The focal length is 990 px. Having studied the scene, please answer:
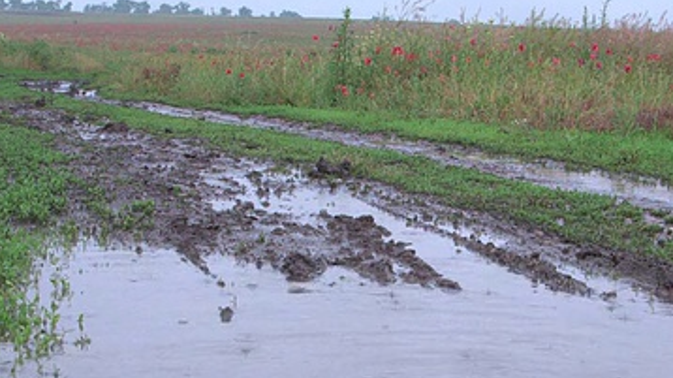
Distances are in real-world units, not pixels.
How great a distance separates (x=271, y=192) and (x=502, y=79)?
8.42 meters

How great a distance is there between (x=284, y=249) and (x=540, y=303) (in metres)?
2.31

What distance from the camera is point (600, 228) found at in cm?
873

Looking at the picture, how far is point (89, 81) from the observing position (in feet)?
108

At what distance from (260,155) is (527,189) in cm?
450

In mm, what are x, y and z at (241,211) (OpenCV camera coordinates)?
(-915, 218, 9542)

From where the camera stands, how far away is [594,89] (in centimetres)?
1662

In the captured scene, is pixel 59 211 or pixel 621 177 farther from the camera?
pixel 621 177

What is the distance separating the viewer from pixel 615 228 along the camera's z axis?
8.74 m

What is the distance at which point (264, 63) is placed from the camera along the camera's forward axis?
24.5m

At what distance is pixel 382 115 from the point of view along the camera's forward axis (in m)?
18.4

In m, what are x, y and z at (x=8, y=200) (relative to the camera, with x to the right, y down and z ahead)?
(-3.14, 0.11, 9.47)

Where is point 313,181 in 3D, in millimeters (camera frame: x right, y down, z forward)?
(-275, -86, 11617)

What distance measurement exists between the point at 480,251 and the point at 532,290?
1099 mm

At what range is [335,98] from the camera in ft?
68.9

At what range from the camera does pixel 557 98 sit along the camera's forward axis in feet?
53.9

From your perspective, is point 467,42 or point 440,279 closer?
point 440,279

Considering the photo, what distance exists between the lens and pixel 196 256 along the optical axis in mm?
7942

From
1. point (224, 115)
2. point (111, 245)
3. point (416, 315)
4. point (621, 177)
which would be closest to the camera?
point (416, 315)

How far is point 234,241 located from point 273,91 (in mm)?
14442

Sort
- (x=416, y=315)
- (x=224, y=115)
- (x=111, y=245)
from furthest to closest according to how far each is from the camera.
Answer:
1. (x=224, y=115)
2. (x=111, y=245)
3. (x=416, y=315)

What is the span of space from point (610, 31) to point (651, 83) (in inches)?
126

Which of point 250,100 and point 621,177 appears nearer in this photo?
point 621,177
